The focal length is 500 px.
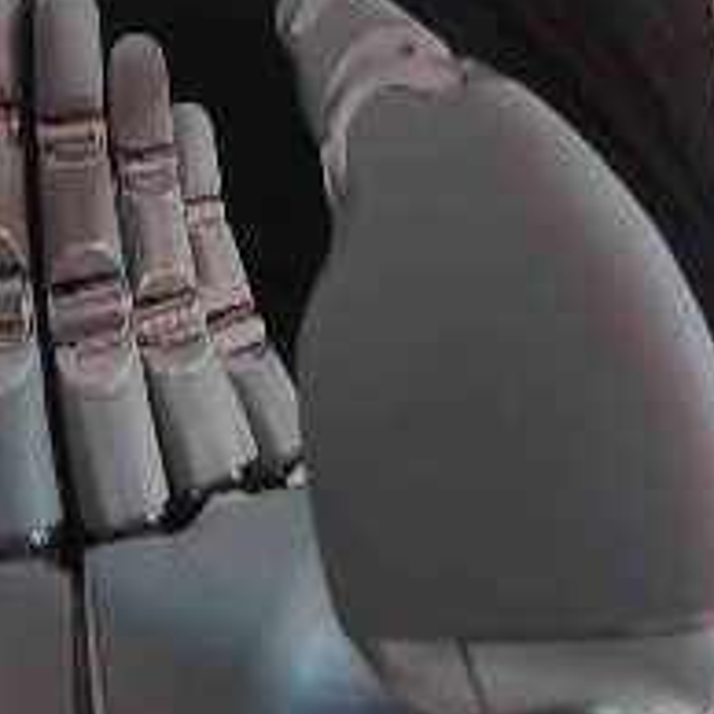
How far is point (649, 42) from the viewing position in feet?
3.875

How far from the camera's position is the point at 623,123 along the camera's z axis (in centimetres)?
106.5

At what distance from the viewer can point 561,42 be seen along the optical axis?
3.260 feet

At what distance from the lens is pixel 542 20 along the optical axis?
38.37 inches

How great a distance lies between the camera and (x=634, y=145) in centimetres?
107.3

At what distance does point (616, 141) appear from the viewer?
1.041 m

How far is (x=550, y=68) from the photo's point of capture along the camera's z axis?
3.169 feet
